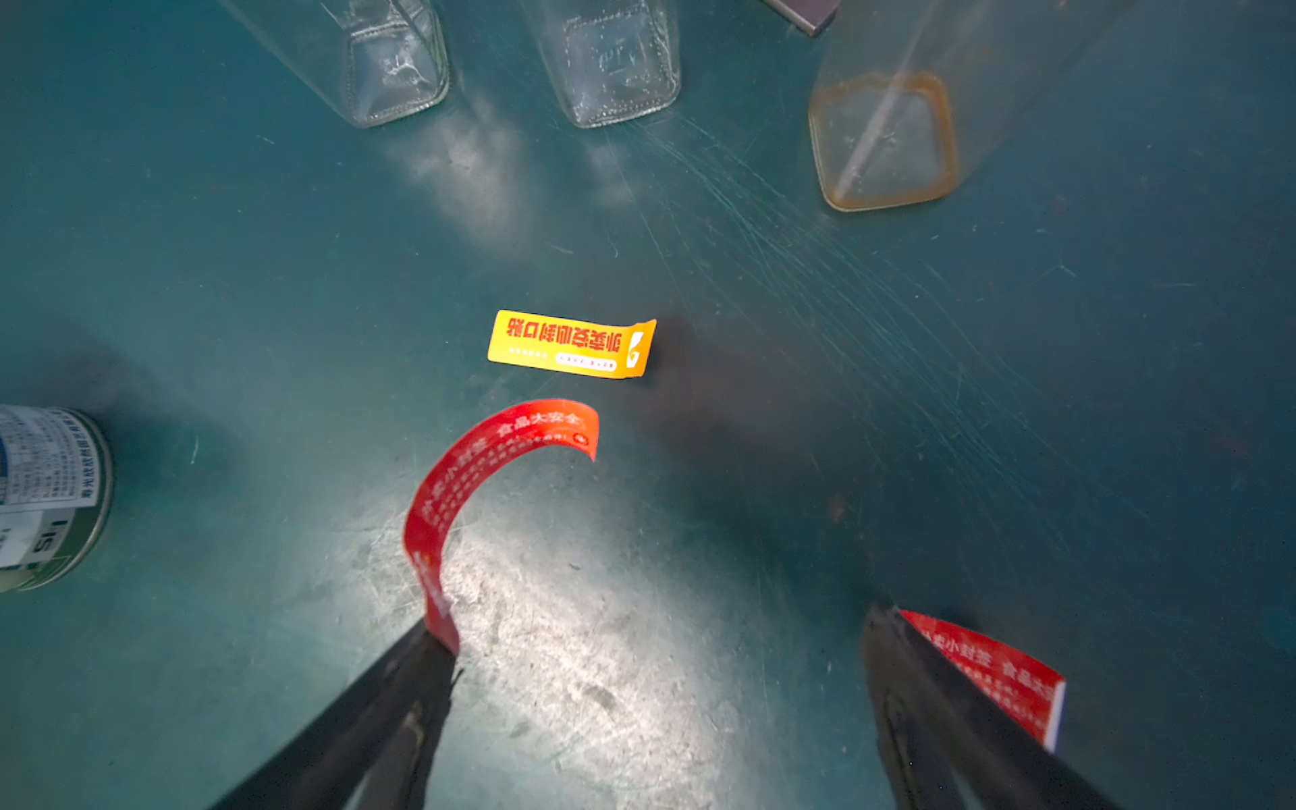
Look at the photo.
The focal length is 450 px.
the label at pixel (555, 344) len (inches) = 2.8
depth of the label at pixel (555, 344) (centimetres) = 19.3
